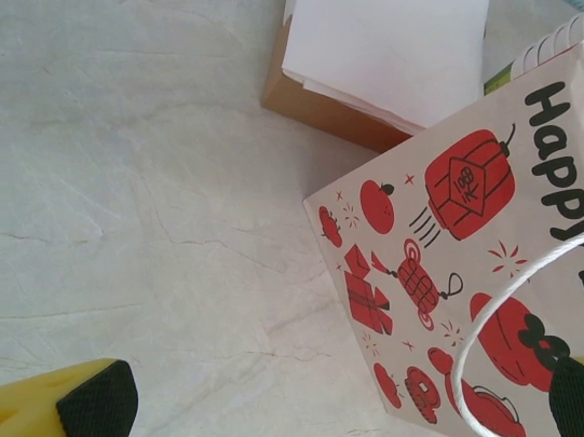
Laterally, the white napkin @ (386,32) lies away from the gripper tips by 43 millimeters right.
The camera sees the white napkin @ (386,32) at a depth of 384 millimeters.
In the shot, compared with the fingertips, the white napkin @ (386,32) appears higher.
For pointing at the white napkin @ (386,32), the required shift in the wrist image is up.
